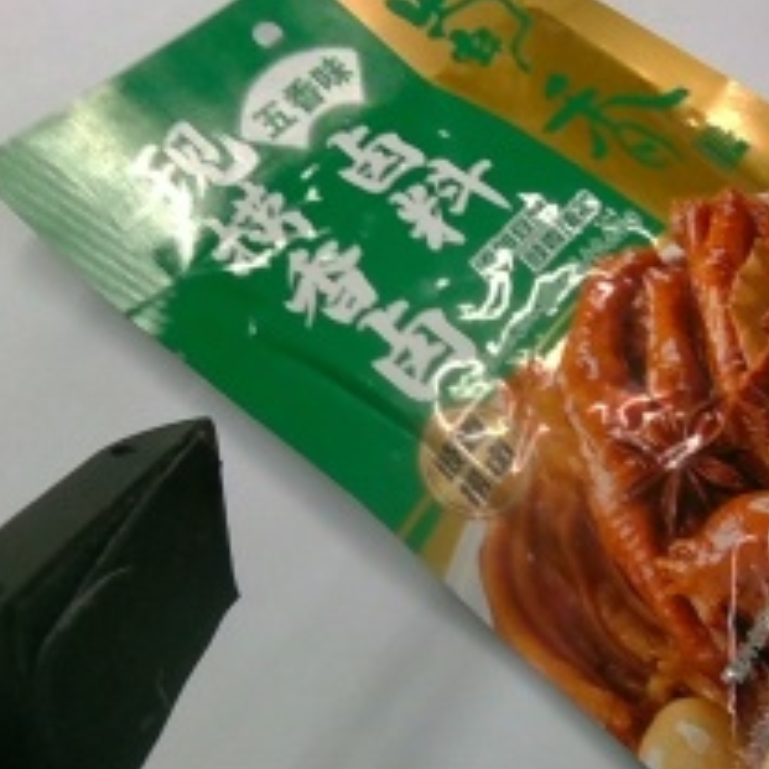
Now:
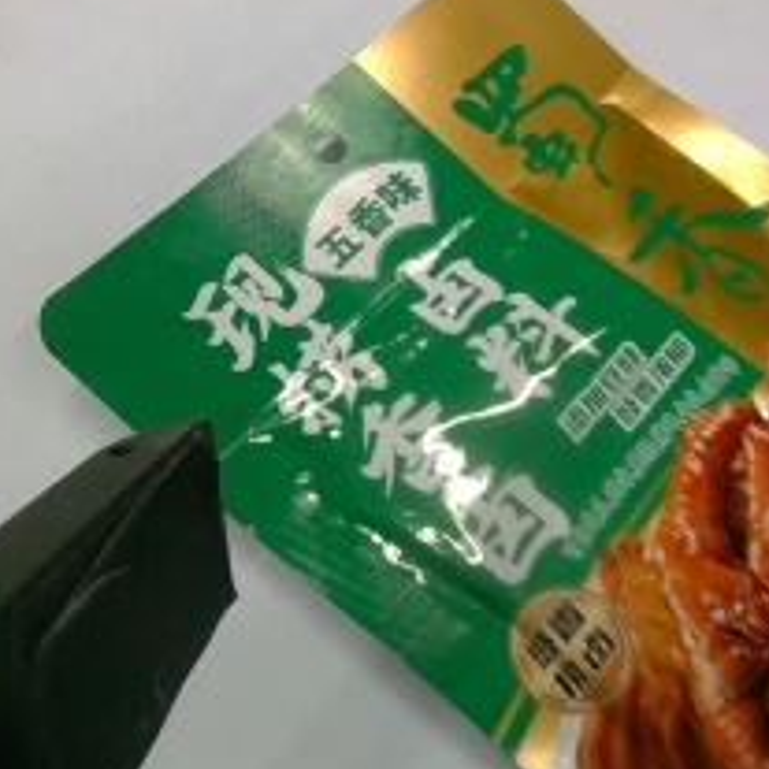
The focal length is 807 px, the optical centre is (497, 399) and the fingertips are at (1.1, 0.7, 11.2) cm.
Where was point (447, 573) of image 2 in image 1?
[359, 392]
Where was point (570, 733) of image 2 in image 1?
[473, 537]
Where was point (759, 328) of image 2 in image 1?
[663, 188]
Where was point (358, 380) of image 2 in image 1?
[288, 234]
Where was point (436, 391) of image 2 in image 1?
[357, 239]
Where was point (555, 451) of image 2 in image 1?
[466, 288]
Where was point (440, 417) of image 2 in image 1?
[360, 261]
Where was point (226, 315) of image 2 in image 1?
[166, 174]
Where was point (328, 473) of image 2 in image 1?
[254, 308]
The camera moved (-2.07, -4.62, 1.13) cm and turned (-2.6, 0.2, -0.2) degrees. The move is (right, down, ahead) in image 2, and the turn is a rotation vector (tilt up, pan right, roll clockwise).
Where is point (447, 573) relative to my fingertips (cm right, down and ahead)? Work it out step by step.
Match in image 1: (359, 392)
Lens distortion: small
Corrected for the turn = (359, 392) rotated by (2.6, -0.2, 0.2) degrees = (356, 355)
Shift in y = 355 - 573 = -218 px
Pixels from centre = 355 - 399 = -44 px
Depth = (focal length * move down - pixels from centre * move ahead) / shift = (807 * (-4.62) - (-44) * 1.13) / (-218) = (-3728.34 - (-49.72)) / (-218) = -3678.62 / (-218) = 16.9 cm
Right of the camera = (x - centre x) * depth / focal length = (447 - 497) * 16.9 / 807 = -1.0 cm
Down from the camera = (y - centre y) * depth / focal length = (573 - 399) * 16.9 / 807 = 3.6 cm
From the fingertips = (right, down, depth) - fingertips = (-1.0, 3.6, 16.9) - (1.1, 0.7, 11.2) = (-2.1, 2.9, 5.7) cm
Between the fingers? no
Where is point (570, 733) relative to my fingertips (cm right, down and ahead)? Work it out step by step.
Match in image 1: (473, 537)
Lens distortion: small
Corrected for the turn = (473, 537) rotated by (2.6, -0.2, 0.2) degrees = (470, 499)
Shift in y = 499 - 733 = -234 px
Pixels from centre = 499 - 399 = 100 px
Depth = (focal length * move down - pixels from centre * move ahead) / shift = (807 * (-4.62) - 100 * 1.13) / (-234) = (-3728.34 - 113) / (-234) = -3841.34 / (-234) = 16.4 cm
Right of the camera = (x - centre x) * depth / focal length = (570 - 497) * 16.4 / 807 = 1.5 cm
Down from the camera = (y - centre y) * depth / focal length = (733 - 399) * 16.4 / 807 = 6.8 cm
From the fingertips = (right, down, depth) - fingertips = (1.5, 6.8, 16.4) - (1.1, 0.7, 11.2) = (0.4, 6.1, 5.2) cm
Between the fingers? no
